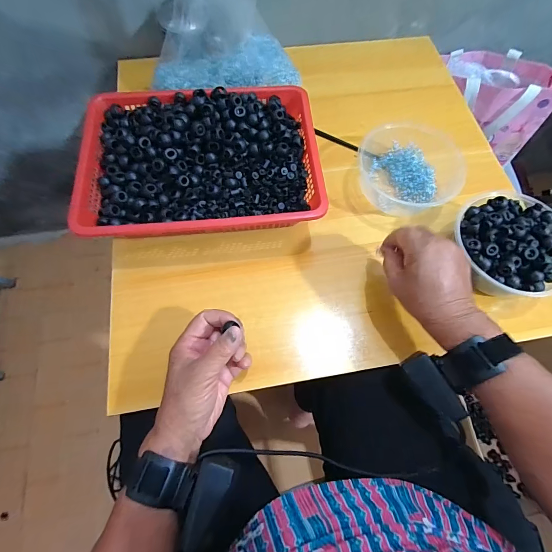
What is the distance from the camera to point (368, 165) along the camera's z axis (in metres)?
0.484

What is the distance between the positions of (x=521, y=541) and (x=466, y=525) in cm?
9.2

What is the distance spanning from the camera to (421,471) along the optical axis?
0.329 m

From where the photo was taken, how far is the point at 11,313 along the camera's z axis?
0.864 m

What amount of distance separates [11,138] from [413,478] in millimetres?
944

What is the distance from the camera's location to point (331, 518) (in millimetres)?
284

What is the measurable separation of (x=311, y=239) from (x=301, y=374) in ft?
0.595

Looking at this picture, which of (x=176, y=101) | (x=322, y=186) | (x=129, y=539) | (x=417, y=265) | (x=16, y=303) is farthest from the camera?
(x=16, y=303)

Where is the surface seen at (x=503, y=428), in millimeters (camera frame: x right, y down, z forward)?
(197, 132, 272)

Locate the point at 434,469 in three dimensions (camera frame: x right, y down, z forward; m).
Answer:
(0.166, 0.202, 0.330)

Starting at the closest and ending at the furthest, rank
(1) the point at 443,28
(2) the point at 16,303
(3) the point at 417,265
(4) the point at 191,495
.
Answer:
(4) the point at 191,495 < (3) the point at 417,265 < (1) the point at 443,28 < (2) the point at 16,303

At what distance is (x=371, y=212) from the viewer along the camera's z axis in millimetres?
456

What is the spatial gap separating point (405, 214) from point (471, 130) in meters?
0.202

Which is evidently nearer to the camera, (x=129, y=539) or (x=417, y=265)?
(x=129, y=539)

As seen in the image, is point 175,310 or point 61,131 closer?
point 175,310

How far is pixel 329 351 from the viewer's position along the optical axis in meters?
0.380

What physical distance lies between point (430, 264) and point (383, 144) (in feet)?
0.840

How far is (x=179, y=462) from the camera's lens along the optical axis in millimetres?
282

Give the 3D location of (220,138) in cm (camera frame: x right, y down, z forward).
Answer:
(-7.2, -17.8, 40.7)

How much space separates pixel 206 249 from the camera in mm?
434

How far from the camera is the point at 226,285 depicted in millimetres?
414

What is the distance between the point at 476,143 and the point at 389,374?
1.318ft
